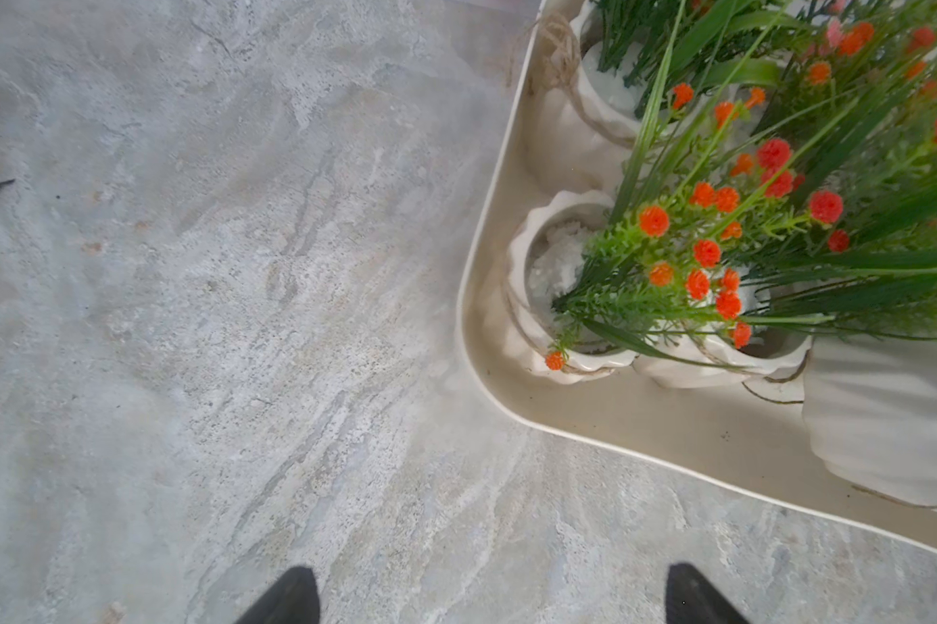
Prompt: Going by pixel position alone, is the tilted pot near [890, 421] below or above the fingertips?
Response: In the image, the tilted pot near [890, 421] is above the fingertips.

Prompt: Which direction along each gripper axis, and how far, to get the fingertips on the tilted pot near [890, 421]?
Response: It's 0.173 meters to the right, 0.036 meters down and 0.096 meters forward in the gripper's frame.

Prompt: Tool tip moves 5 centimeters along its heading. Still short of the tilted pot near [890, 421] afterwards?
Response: yes

